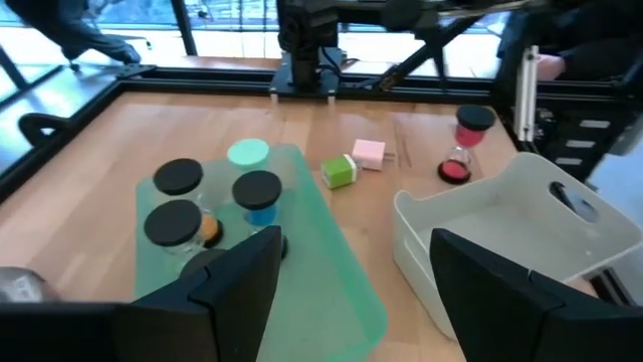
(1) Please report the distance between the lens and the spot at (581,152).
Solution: ~62.8 cm.
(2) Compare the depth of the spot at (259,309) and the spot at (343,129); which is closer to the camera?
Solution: The spot at (259,309).
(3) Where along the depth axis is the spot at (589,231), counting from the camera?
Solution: ~32.9 cm.
